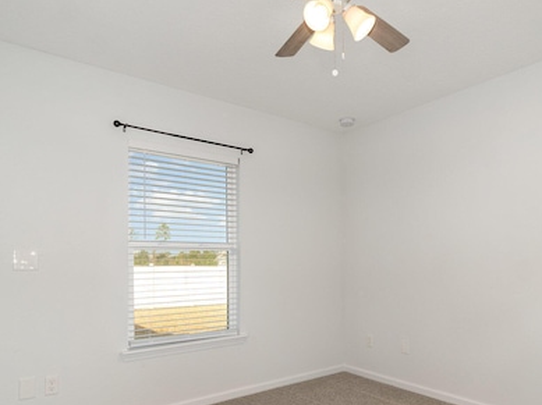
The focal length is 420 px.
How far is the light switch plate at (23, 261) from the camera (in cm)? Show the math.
Edge pixels: (12, 260), (38, 260)
Real span: about 16.9 cm
Span in the image = 38 - 12 = 26 px
Depth = focal length * real span / span in the image = 420 * 16.9 / 26 = 273.0 cm
